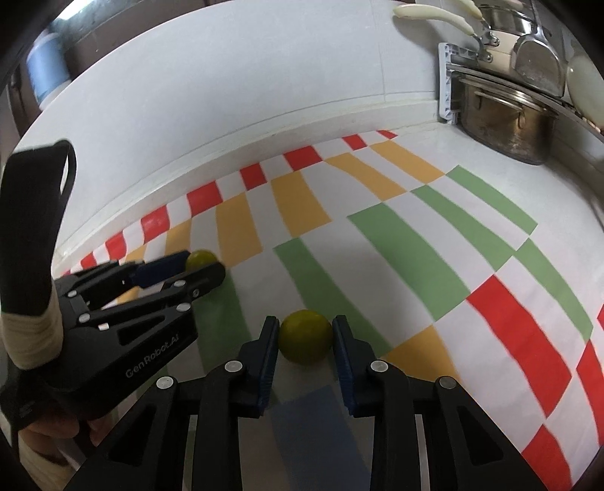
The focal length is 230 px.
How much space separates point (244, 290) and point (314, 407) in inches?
3.78

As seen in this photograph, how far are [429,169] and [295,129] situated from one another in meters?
0.172

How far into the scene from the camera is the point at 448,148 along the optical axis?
254 mm

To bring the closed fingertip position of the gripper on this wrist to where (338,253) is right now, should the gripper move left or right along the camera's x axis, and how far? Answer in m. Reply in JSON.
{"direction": "right", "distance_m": 0.023}

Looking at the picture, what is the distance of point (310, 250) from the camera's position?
17.9 cm

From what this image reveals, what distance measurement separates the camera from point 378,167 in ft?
0.789

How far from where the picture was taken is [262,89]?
0.227 m

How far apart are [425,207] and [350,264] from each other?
9.5 cm

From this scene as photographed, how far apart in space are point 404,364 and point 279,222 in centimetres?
15.5

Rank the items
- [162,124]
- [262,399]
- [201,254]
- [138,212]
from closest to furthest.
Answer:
[262,399]
[201,254]
[162,124]
[138,212]

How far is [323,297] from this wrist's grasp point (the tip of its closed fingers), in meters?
0.026

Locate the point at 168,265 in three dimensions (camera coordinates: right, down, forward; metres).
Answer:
(-0.103, 0.004, 0.155)

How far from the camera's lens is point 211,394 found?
61 mm

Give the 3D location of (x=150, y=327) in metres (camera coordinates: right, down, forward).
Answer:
(-0.070, 0.030, 0.085)

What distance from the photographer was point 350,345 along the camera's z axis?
0.310ft

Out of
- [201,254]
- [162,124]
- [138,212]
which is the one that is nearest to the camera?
[201,254]

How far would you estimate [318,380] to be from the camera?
11.5cm

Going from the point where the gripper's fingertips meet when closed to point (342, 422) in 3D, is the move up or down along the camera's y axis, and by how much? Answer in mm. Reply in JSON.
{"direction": "down", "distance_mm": 47}

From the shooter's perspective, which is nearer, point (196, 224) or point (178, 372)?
point (178, 372)

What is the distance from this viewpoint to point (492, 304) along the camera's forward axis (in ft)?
0.383

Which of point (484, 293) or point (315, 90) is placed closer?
point (484, 293)

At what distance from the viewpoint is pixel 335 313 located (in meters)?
0.141

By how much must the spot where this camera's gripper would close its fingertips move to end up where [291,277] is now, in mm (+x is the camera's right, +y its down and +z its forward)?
(-11, -24, 36)

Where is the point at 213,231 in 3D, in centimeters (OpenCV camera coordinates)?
(-9.3, -2.8, 22.1)

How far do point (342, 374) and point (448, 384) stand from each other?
0.042 m

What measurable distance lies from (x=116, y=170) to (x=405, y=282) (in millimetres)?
337

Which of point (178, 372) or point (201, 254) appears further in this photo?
point (201, 254)
